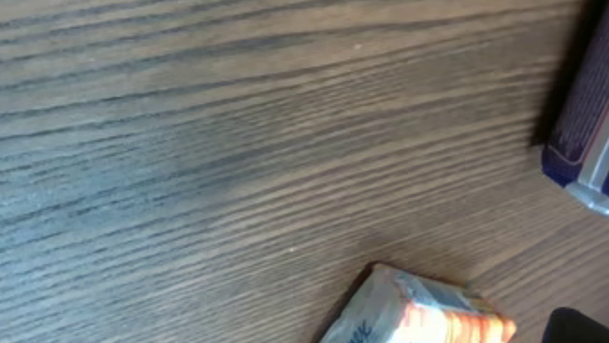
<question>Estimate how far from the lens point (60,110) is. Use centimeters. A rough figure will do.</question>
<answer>The camera is 13 cm from point (60,110).</answer>
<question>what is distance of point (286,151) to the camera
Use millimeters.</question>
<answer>Maybe 178 mm.</answer>
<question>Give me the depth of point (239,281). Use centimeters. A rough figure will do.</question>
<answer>20 cm or so.</answer>
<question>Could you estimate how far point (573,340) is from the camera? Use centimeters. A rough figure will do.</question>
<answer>Maybe 9 cm.</answer>
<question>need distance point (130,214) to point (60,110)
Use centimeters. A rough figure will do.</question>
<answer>Around 4 cm, point to point.</answer>
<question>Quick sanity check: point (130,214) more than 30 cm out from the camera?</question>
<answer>No</answer>
